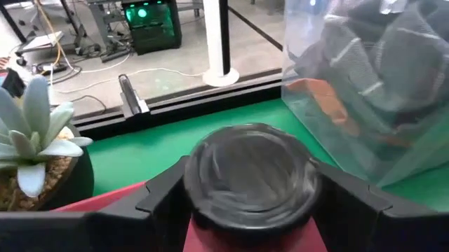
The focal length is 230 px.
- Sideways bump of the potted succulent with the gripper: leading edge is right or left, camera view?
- left
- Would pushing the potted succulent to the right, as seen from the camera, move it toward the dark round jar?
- yes
